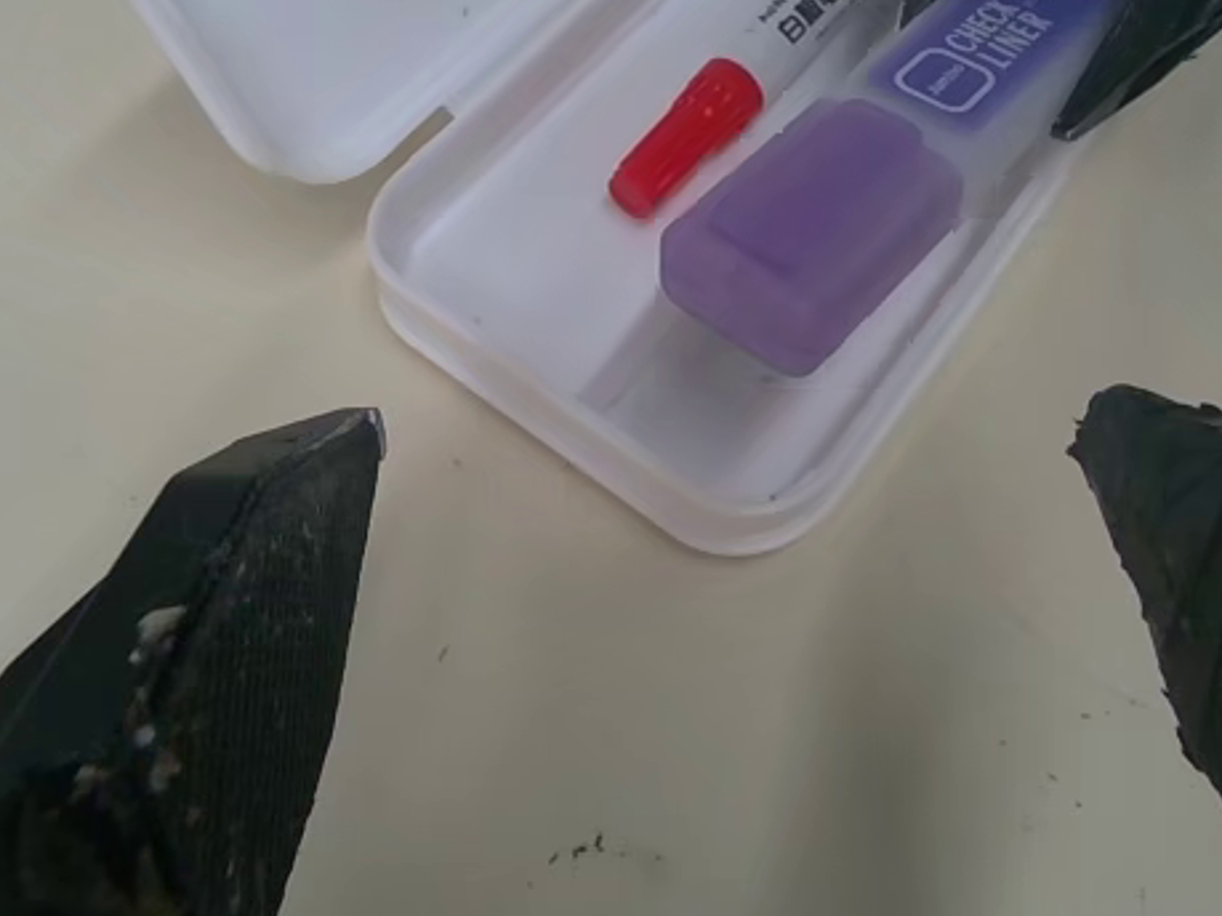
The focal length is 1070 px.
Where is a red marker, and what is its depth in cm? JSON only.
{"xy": [688, 137], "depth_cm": 18.7}
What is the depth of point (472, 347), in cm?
16.7
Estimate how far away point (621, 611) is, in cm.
15.7
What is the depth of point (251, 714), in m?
0.070
